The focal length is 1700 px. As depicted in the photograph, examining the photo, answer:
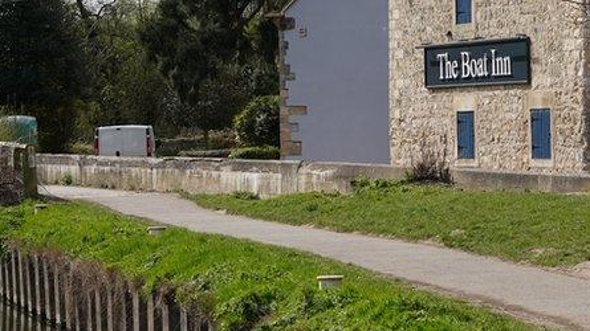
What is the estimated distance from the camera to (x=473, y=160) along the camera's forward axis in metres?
34.1

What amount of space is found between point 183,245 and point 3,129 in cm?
2180

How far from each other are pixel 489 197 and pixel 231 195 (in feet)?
29.6

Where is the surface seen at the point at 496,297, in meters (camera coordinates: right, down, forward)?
(1.86, 1.22, 15.65)

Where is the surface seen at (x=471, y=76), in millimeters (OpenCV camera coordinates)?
(3556, -1804, 34221)

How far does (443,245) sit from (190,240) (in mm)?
3619

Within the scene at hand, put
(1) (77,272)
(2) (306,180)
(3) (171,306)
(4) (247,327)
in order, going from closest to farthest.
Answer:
(4) (247,327) < (3) (171,306) < (1) (77,272) < (2) (306,180)

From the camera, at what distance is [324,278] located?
1398 centimetres

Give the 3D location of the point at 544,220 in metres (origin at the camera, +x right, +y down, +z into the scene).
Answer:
(3.06, 0.68, 20.81)

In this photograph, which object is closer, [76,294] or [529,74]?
[76,294]

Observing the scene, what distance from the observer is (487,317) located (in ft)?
44.6

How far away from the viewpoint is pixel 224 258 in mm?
16799

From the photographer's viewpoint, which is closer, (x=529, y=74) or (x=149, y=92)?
(x=529, y=74)

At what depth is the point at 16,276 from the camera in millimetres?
23613

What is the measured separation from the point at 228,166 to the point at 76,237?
41.0ft

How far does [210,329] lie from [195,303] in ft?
1.01

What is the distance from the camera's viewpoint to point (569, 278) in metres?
17.2

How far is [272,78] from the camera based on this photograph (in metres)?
61.3

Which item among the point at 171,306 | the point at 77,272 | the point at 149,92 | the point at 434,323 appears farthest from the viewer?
the point at 149,92

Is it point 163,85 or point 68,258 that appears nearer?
point 68,258

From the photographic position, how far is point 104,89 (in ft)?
224

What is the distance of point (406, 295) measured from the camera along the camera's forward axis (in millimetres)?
13851

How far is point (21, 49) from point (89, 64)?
6.47 meters
